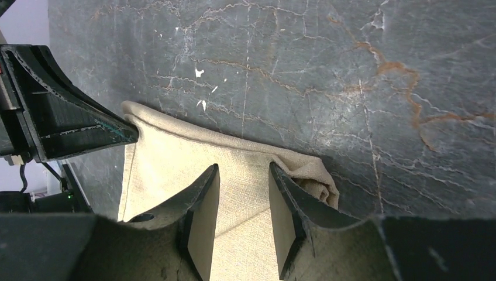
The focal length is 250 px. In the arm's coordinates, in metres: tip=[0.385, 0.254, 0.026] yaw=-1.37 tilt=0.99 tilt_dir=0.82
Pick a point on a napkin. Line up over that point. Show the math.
Napkin: at (170, 158)
Spot straight below the gripper: (259, 165)
Offset right in the picture: about -0.105 m
Offset up in the picture: about -0.010 m (measured in the arm's xy plane; from this camera angle, the point appears above the landing spot)
Picture right, in the arm's axes = (cos(yaw), sin(yaw)) = (cos(-1.37), sin(-1.37)) = (0.199, -0.980)
Picture up, in the arm's axes = (-sin(yaw), cos(yaw)) = (0.980, 0.199)
Move = offset right * picture right + offset up * picture up = -0.105 * (0.199, -0.980) + (-0.010) * (0.980, 0.199) = (-0.031, 0.101) m
Goal = tip + move = (0.385, 0.254) + (-0.031, 0.101) = (0.354, 0.355) m
Length of the move = sqrt((-0.031)^2 + 0.101^2) = 0.106 m
Lined up before moving (within 0.02 m)? 0.106 >= 0.02, so no
